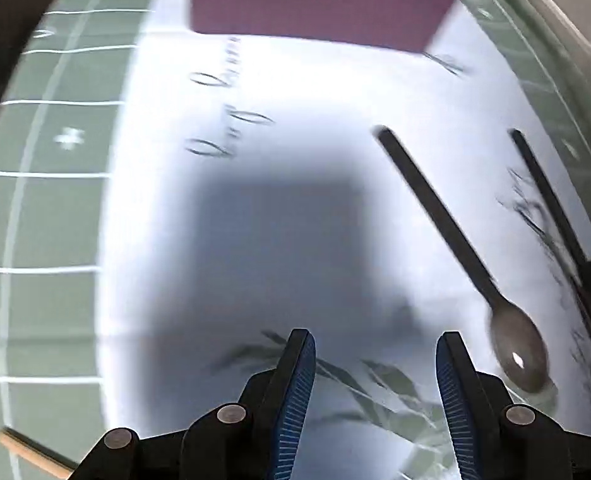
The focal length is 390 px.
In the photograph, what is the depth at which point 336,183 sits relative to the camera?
192 mm

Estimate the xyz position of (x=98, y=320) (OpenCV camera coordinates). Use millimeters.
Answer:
(-83, 32, 143)

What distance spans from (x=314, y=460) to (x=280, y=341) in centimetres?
5.0

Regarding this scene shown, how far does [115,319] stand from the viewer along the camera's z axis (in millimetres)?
145

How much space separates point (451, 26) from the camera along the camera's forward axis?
293mm

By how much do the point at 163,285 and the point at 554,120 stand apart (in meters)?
0.311

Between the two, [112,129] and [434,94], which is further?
[434,94]

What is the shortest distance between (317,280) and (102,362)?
0.098 metres

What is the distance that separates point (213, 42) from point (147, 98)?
0.201 ft

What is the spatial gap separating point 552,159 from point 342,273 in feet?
0.638

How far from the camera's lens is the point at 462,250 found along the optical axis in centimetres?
18.6

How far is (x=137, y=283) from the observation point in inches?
6.03

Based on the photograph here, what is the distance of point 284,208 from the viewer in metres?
0.181

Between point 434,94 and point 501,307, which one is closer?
point 501,307

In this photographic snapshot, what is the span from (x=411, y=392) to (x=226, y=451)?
0.348ft

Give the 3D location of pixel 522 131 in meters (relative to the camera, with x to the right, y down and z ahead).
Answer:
(0.165, -0.082, 0.243)

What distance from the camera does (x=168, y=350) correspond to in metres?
0.144

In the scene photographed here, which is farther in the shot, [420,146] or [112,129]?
[420,146]

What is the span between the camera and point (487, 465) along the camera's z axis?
0.196 feet

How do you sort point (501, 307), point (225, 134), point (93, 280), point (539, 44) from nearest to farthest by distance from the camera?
point (93, 280)
point (501, 307)
point (225, 134)
point (539, 44)

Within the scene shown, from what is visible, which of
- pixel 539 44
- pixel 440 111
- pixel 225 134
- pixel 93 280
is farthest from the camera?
pixel 539 44

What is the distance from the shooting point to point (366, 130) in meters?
0.212

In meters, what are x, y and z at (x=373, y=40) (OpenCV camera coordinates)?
(0.049, -0.140, 0.243)
